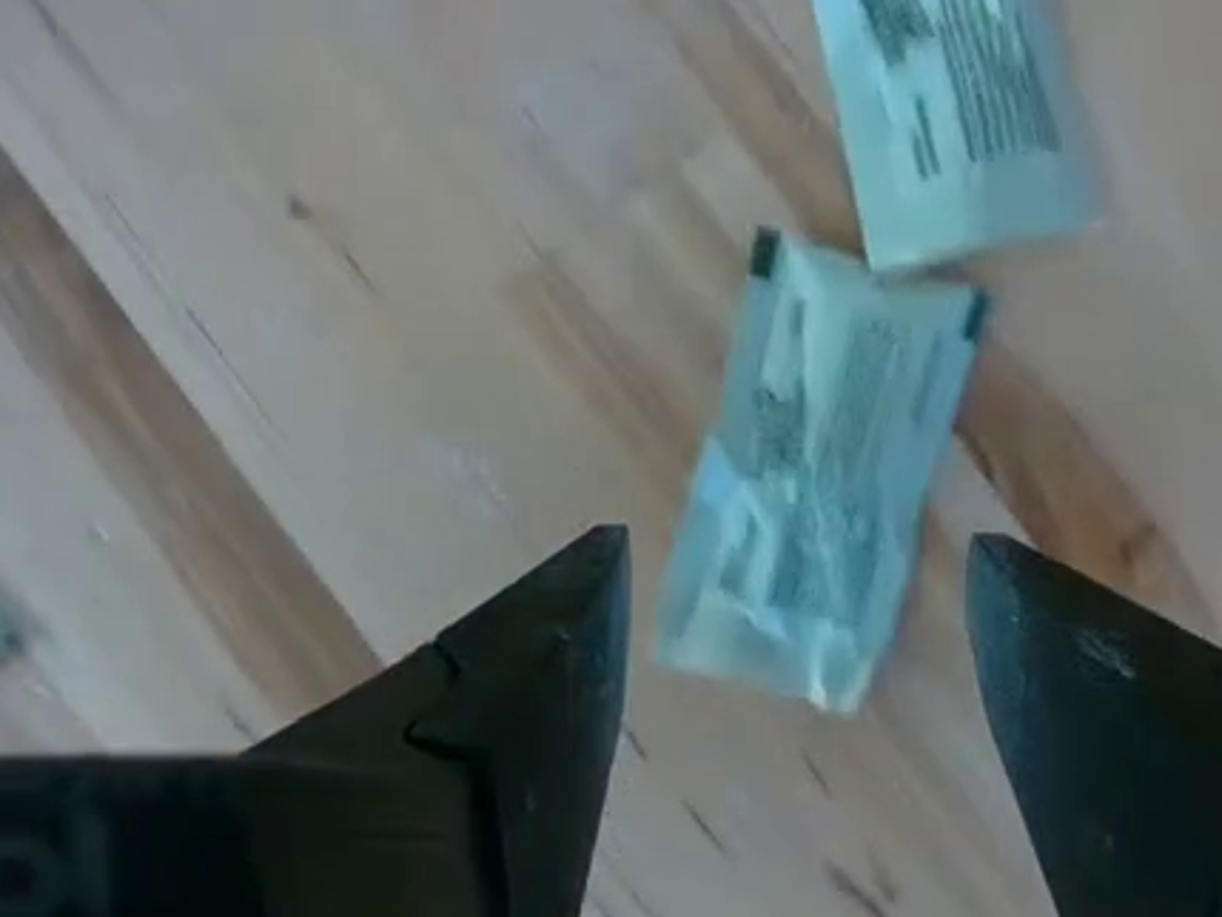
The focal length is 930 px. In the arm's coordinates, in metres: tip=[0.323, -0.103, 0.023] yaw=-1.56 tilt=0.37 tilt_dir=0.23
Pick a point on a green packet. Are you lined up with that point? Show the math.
Green packet: at (796, 545)
Where the gripper would land: (814, 559)
Gap right in the picture ≈ -0.002 m
Gap up in the picture ≈ 0.002 m
Picture right, in the arm's axes = (cos(yaw), sin(yaw)) = (cos(-1.56), sin(-1.56)) = (0.011, -1.000)
Picture up, in the arm's axes = (-sin(yaw), cos(yaw)) = (1.000, 0.011)
Move = gap right · picture right + gap up · picture up = -0.002 · (0.011, -1.000) + 0.002 · (1.000, 0.011) = (0.002, 0.002) m
New position = tip + move = (0.323, -0.103) + (0.002, 0.002) = (0.325, -0.101) m
Length of the move = √(0.002² + 0.002²) = 0.003 m
Lined up (within 0.02 m)? 0.003 < 0.02, so yes
